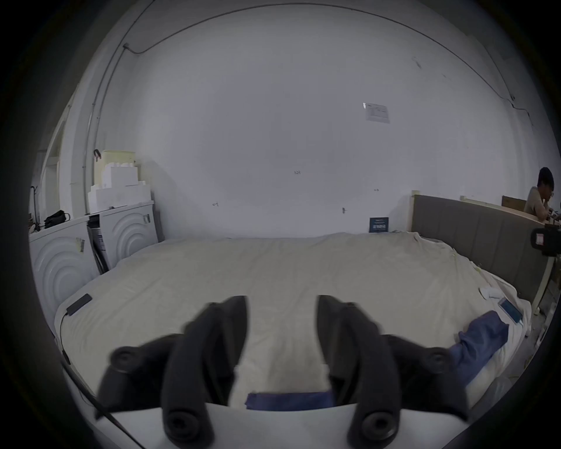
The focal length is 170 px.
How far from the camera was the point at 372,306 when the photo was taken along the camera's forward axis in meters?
0.418

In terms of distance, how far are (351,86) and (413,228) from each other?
1.219m

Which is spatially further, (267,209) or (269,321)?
(267,209)

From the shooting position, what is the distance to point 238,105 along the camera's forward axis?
3.407 feet

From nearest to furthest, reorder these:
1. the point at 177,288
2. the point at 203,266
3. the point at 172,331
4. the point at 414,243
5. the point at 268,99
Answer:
the point at 172,331
the point at 177,288
the point at 203,266
the point at 414,243
the point at 268,99

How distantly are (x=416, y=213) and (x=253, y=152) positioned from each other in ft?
4.278

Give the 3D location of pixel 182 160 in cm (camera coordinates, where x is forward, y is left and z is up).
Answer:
(116.3, 82.5, 54.1)

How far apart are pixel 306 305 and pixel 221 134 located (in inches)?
49.48

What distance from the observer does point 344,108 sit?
0.988 meters

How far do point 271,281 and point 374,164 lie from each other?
1101 millimetres

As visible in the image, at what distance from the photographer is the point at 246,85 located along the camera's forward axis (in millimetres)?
991

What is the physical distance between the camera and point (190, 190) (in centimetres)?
121.6

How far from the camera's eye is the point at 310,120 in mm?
1038

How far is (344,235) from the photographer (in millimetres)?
1117

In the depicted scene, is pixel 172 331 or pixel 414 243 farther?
pixel 414 243

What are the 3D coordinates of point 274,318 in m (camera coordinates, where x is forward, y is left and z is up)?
(0.414, 0.019, -0.260)

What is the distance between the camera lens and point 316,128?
3.440 ft

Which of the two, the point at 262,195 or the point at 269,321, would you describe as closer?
the point at 269,321

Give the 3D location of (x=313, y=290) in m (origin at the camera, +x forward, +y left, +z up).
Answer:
(0.532, -0.113, -0.224)

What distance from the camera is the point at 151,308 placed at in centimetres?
39.9

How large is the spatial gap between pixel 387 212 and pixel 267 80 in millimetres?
1412

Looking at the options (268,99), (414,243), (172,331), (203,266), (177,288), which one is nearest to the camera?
(172,331)

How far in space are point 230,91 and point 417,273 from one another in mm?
1674
